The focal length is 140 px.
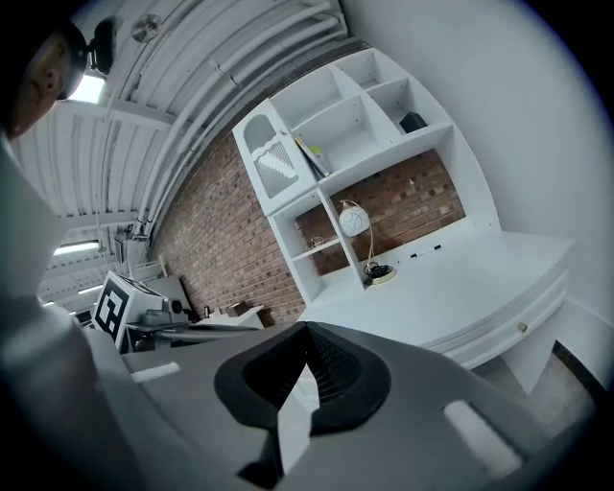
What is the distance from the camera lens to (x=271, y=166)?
658 mm

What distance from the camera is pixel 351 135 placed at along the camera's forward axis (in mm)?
715

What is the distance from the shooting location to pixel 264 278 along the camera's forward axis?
1.186m

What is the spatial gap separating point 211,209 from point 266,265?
870mm

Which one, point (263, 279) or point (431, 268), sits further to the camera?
point (263, 279)

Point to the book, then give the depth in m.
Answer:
(312, 155), 0.588 m

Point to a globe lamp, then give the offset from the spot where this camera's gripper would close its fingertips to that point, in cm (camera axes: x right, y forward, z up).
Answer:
[352,222], offset (19.1, 46.5, 16.1)

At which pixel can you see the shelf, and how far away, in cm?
(290, 239), 77.3 cm

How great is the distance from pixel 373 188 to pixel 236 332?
91.8cm

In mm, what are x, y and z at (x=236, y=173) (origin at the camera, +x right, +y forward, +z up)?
(-633, 1138, 674)

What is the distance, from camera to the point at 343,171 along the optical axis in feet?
1.834

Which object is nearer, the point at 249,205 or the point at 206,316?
the point at 249,205

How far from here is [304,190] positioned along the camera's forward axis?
0.611 metres

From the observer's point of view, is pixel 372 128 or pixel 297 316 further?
pixel 297 316

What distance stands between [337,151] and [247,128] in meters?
0.549

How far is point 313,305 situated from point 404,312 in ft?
1.410

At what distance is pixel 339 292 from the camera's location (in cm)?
70.5

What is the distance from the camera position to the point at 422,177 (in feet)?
2.189

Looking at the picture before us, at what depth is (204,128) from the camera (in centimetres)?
104.5

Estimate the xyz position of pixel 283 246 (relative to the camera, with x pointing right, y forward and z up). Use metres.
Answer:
(-0.118, 0.710, 0.007)
